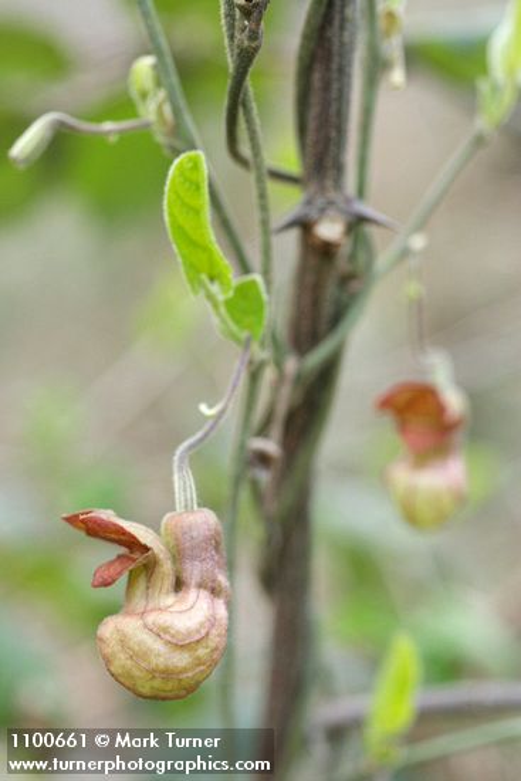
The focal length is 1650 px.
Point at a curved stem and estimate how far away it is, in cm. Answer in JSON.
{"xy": [393, 252], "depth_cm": 28.7}
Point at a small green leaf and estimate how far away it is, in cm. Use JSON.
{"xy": [207, 254], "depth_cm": 24.3}
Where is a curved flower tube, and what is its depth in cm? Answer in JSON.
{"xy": [162, 601], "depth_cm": 22.4}
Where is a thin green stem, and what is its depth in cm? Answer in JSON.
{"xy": [233, 536], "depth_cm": 27.7}
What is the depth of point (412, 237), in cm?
28.7
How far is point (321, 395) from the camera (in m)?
0.29
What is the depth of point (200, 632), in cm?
21.9
